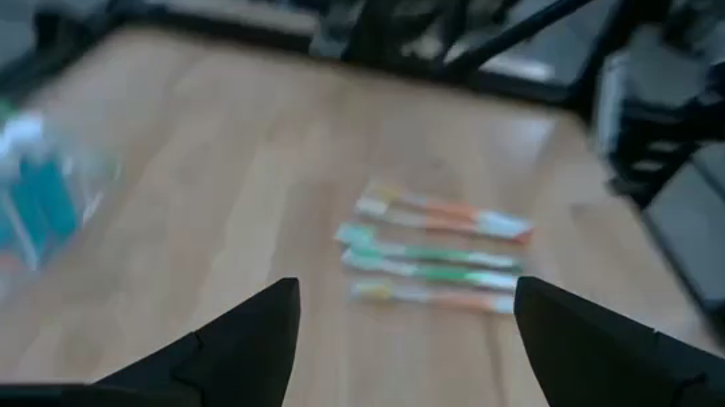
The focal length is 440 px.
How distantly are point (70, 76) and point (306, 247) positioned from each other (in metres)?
0.376

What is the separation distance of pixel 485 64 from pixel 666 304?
0.475 metres

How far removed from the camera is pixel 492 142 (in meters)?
0.588

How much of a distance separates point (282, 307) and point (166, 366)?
0.095 ft

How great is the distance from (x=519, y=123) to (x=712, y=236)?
1.833 m

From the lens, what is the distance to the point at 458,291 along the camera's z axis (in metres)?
0.379

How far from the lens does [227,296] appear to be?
33.6 centimetres

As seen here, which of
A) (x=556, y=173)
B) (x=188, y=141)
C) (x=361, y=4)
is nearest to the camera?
(x=361, y=4)

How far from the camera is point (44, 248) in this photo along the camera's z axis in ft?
1.090

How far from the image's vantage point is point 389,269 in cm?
38.3

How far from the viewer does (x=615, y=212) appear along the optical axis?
1.710 ft

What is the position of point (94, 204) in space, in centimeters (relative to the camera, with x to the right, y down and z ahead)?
(-23.6, 0.1, 38.1)

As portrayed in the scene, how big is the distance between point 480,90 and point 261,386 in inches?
26.78

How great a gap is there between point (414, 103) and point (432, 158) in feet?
0.431

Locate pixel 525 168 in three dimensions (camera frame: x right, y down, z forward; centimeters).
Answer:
(20.9, -4.5, 55.5)

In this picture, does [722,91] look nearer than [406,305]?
No

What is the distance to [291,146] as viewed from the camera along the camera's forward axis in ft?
1.631

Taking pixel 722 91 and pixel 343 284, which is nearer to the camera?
pixel 343 284

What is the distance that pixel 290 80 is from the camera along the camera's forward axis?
608 mm

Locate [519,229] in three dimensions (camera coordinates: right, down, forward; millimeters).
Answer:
(165, 28, 454)

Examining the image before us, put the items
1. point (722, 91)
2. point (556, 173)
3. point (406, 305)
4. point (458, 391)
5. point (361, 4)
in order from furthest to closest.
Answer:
point (722, 91) → point (556, 173) → point (361, 4) → point (406, 305) → point (458, 391)

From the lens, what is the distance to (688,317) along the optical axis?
1.339 ft

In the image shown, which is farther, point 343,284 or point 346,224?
point 346,224
